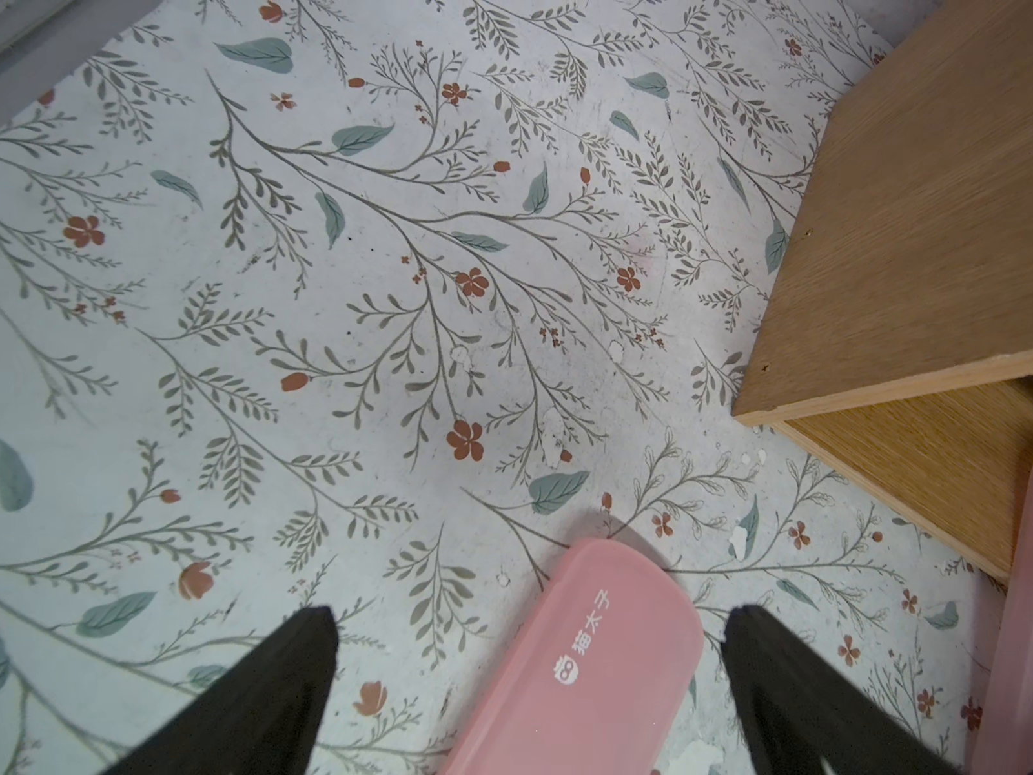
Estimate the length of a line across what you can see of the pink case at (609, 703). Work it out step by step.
Actual size ≈ 7.8 cm
Edge pixels: (511, 646), (665, 736)
Size in pixels = √((665 − 511)² + (736 − 646)²) = 178 px
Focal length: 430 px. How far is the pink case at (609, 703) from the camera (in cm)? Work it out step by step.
Distance from the camera = focal length × actual size ÷ size in pixels = 430 × 7.8 ÷ 178 = 18.8 cm
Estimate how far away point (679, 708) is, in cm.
20.2
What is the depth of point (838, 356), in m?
0.19
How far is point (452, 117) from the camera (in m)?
0.24
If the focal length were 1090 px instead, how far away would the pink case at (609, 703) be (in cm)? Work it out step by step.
Distance from the camera = focal length × actual size ÷ size in pixels = 1090 × 7.8 ÷ 178 = 47.8 cm
